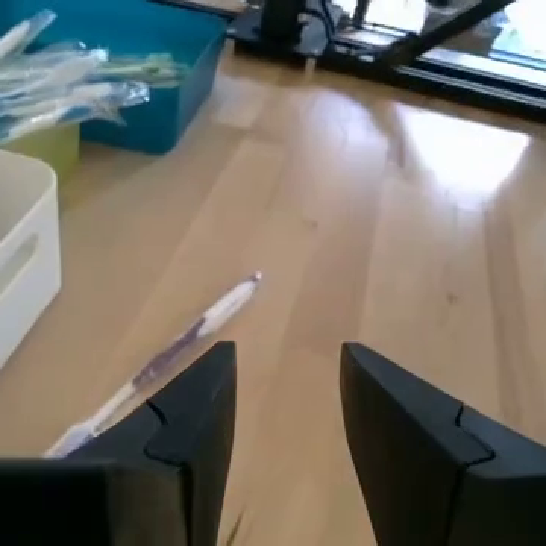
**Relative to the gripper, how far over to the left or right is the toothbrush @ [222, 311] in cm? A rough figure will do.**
left 2

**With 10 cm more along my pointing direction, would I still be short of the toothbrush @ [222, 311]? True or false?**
true

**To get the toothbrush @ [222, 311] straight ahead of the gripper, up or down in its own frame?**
down

